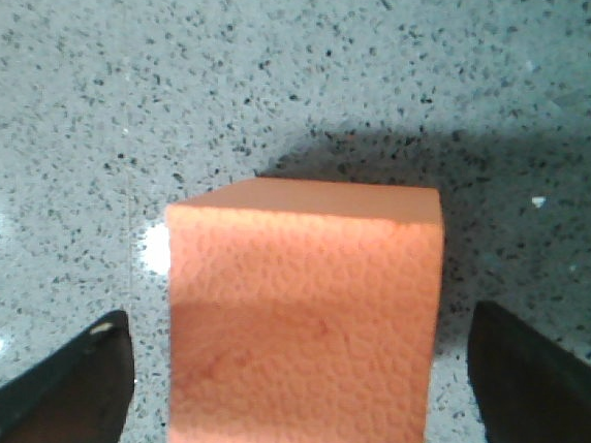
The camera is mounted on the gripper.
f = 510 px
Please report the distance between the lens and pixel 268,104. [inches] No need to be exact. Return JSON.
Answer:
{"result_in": 7}
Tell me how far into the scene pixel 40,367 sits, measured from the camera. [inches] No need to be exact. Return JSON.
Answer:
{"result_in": 4}
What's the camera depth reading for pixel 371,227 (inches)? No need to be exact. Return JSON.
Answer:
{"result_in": 4}
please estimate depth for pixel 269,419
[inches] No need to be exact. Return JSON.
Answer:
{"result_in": 5}
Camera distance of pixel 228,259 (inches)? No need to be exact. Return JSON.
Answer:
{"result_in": 4}
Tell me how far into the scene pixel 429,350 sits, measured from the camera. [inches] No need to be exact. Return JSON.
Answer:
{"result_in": 4}
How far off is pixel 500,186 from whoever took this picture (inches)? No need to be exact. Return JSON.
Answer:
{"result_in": 6}
